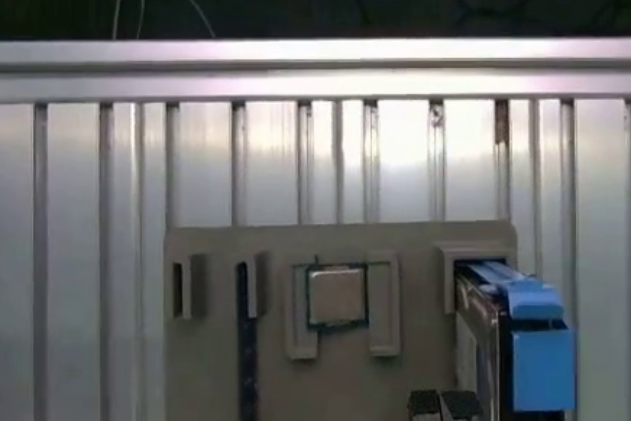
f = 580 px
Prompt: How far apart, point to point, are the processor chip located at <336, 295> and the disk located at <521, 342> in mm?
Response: 160 mm

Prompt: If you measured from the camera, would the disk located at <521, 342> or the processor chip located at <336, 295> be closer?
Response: The disk

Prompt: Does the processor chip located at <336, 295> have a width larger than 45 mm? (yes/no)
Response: No

